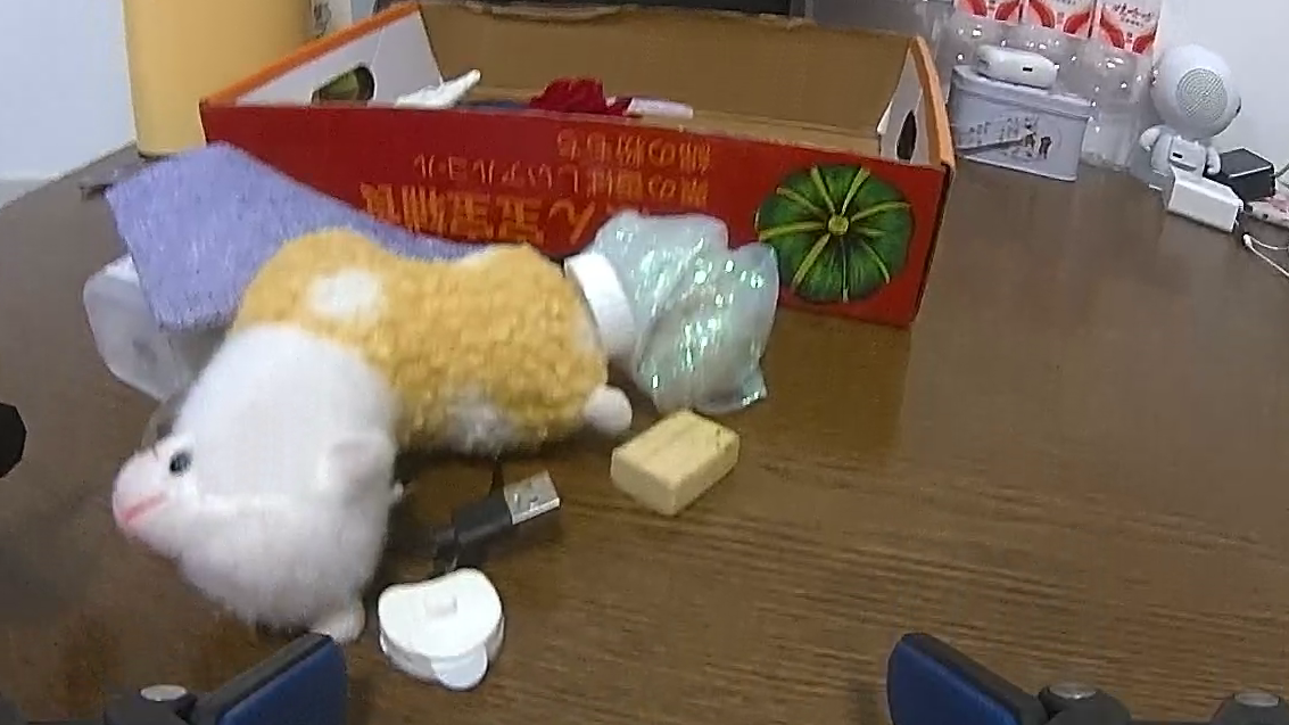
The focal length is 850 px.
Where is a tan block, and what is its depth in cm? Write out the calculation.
Pixel: (674, 459)
Edges: (652, 426), (701, 496)
Apparent size = √((701 − 652)² + (496 − 426)²) = 85 px
Real size ≈ 2.4 cm
Depth = focal length × real size ÷ apparent size = 850 × 2.4 ÷ 85 = 24.0 cm
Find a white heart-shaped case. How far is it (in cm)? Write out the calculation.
Pixel: (441, 617)
Edges: (378, 642), (505, 624)
Apparent size = √((505 − 378)² + (642 − 624)²) = 128 px
Real size ≈ 2.8 cm
Depth = focal length × real size ÷ apparent size = 850 × 2.8 ÷ 128 = 18.6 cm
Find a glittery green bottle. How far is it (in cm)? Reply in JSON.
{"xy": [691, 322], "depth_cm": 23.8}
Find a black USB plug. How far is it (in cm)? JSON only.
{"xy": [507, 509], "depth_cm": 20.0}
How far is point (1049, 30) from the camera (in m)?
0.56
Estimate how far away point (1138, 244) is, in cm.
45.4
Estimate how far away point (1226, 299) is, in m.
0.39
